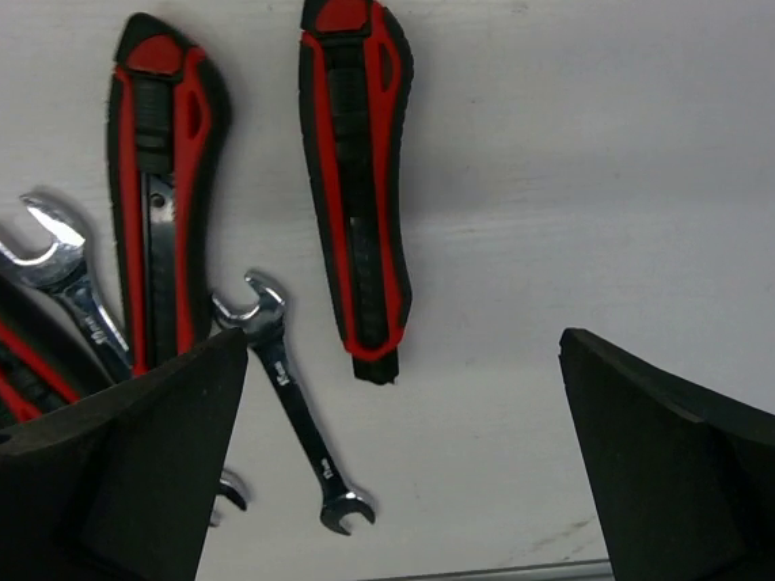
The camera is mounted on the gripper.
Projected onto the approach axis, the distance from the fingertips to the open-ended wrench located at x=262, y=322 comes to 2 inches.
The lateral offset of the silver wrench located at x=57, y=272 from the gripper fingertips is 6 inches left.
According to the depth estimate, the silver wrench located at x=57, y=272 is 9 inches from the camera.
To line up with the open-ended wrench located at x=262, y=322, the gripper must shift left.
